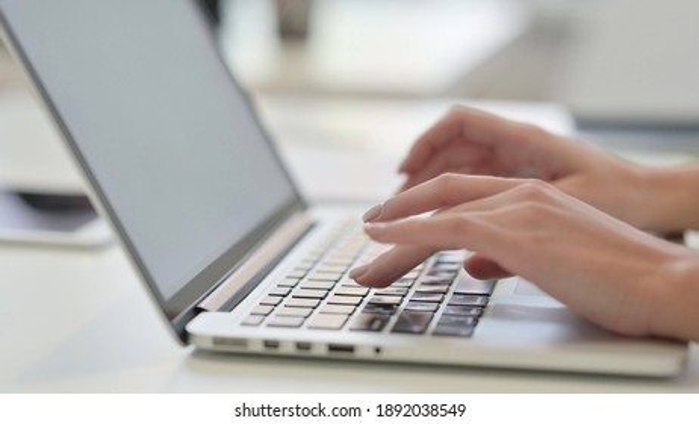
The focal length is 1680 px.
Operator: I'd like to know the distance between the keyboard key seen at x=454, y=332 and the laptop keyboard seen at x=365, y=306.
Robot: 5 cm
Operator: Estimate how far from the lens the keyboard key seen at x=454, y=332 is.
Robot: 73 cm
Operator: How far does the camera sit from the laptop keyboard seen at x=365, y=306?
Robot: 77 cm
